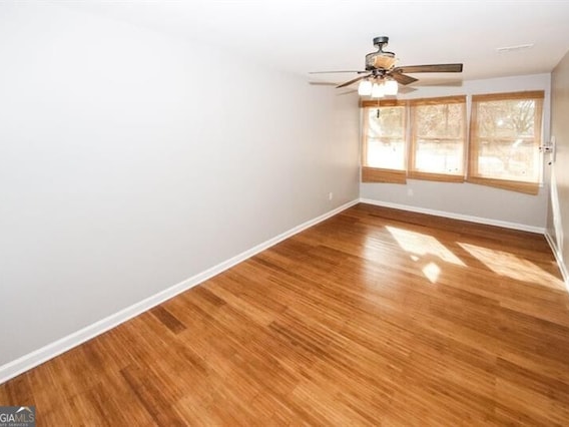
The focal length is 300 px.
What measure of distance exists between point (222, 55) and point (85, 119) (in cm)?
148

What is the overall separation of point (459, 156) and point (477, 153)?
10.7 inches

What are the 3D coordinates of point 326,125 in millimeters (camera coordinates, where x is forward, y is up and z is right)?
(4793, 1427, 683)

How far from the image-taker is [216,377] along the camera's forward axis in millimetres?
1958

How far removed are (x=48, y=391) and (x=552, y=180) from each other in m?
5.45

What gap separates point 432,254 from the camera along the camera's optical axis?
372cm

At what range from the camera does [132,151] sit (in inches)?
96.2

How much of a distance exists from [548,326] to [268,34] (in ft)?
10.8

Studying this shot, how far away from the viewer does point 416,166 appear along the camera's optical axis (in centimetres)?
530

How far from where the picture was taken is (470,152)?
185 inches

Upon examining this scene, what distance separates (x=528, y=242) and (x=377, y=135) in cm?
295

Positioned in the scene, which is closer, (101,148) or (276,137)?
(101,148)

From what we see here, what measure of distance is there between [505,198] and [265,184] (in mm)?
3769

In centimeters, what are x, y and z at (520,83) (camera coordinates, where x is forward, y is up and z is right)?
(413, 186, 338)

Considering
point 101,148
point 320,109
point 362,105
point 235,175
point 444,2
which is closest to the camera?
point 444,2

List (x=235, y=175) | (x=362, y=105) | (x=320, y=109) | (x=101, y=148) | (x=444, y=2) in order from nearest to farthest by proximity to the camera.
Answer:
1. (x=444, y=2)
2. (x=101, y=148)
3. (x=235, y=175)
4. (x=320, y=109)
5. (x=362, y=105)

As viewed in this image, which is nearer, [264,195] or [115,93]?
[115,93]

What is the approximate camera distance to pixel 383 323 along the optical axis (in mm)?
2432

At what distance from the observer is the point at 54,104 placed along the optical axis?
2.01 meters

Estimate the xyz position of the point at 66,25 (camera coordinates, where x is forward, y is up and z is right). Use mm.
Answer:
(2002, 1242, -1436)

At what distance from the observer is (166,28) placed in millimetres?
2404

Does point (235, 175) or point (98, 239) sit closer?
point (98, 239)

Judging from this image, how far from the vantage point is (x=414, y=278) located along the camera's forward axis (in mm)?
3143
